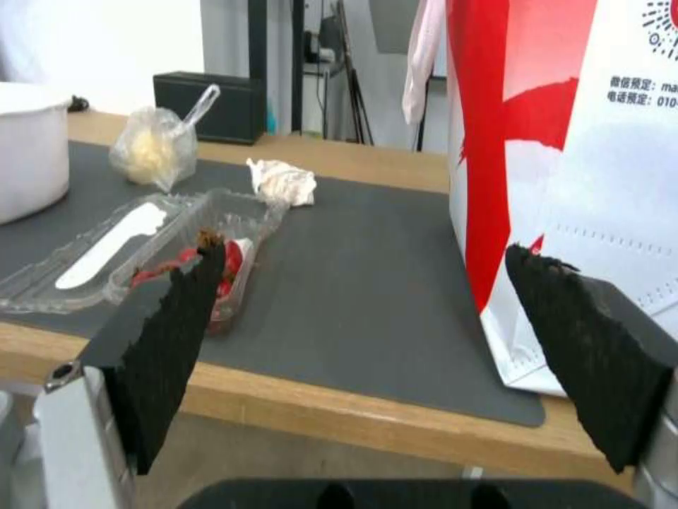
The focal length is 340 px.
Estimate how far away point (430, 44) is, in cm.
28.3
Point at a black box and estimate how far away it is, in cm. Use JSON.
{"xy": [236, 117], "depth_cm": 73.8}
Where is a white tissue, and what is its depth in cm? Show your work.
Pixel: (281, 181)
Opposite edges: (251, 174), (313, 191)
Size in the image = sqrt((313 - 251)^2 + (191 - 174)^2) = 64 px
Physical size ≈ 8.7 cm
Distance = focal length * physical size / size in the image = 340 * 8.7 / 64 = 46.2 cm
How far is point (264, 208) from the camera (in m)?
0.444
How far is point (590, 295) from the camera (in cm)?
8.9
